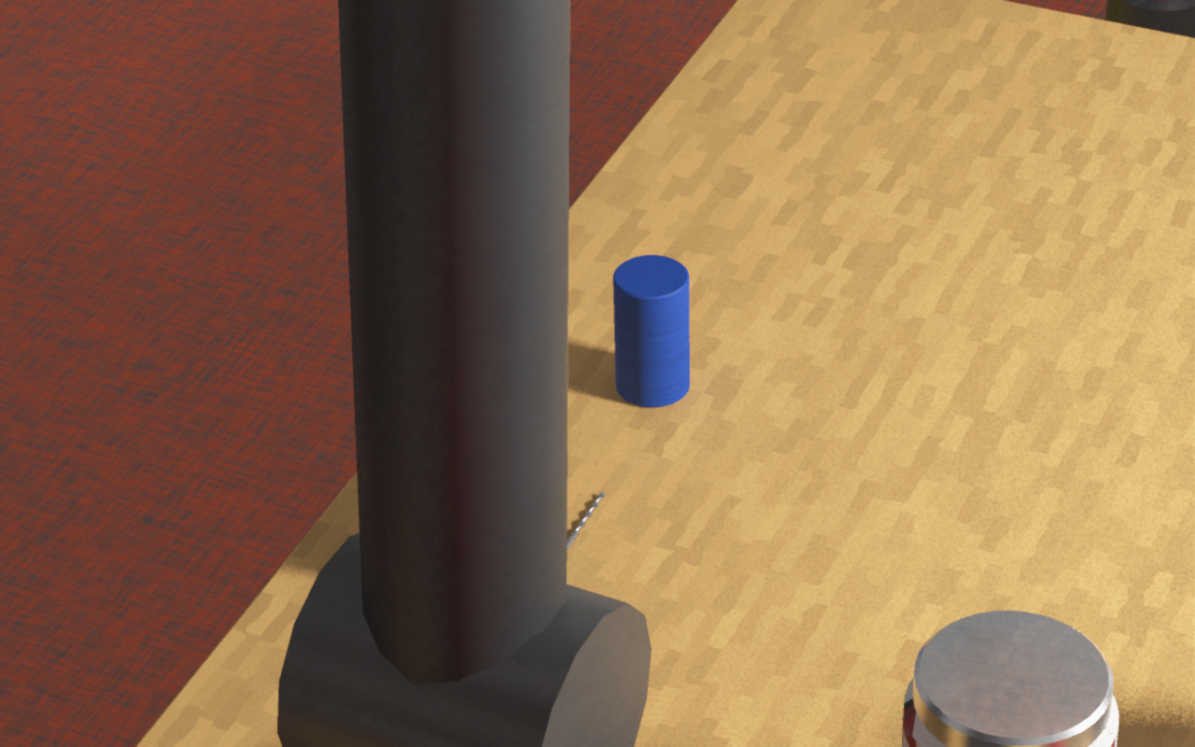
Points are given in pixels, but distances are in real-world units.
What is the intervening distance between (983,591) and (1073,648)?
181 millimetres

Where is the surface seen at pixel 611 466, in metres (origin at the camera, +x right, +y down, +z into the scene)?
(0.007, 0.044, 1.465)

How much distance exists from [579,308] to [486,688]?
451 mm

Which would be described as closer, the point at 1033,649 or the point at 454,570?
the point at 454,570

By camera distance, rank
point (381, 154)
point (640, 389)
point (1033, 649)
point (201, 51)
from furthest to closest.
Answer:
point (201, 51), point (640, 389), point (1033, 649), point (381, 154)

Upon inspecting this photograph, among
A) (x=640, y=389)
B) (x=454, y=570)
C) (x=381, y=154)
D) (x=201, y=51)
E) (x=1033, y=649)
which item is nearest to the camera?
(x=381, y=154)

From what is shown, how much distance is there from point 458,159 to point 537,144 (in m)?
0.029

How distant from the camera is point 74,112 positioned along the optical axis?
136.83 inches

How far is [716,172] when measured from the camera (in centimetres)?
166.6

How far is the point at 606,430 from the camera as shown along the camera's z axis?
148.7cm

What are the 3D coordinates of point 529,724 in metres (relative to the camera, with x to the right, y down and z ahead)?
(-0.025, 0.130, 1.136)

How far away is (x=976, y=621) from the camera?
1.220 m

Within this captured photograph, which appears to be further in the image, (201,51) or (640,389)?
(201,51)

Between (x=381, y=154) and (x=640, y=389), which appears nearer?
(x=381, y=154)

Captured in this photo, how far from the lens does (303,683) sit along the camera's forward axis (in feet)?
3.843

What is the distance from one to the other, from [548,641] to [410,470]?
95mm

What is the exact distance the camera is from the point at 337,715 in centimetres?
116.8

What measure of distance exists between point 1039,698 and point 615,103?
2.326 m

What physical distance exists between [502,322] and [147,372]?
2058 millimetres

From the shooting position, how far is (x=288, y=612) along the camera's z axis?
4.548 ft

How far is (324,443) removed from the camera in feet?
9.785

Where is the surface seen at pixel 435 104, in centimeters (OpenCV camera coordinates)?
(-5.3, -8.9, 101.6)

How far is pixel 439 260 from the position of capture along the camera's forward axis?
1.049m
